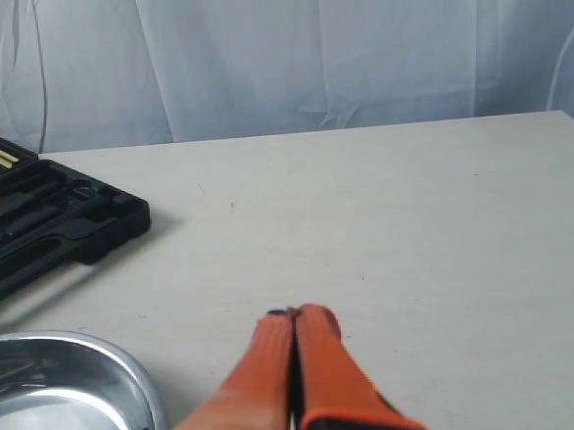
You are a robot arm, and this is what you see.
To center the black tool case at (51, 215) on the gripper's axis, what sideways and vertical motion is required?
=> Left 24.0 centimetres, then down 9.8 centimetres
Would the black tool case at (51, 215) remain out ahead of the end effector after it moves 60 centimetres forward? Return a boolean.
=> False
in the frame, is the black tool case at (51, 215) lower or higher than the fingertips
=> Higher
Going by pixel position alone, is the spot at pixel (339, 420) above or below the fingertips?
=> Below
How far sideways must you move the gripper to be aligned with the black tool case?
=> Left 24.0 centimetres
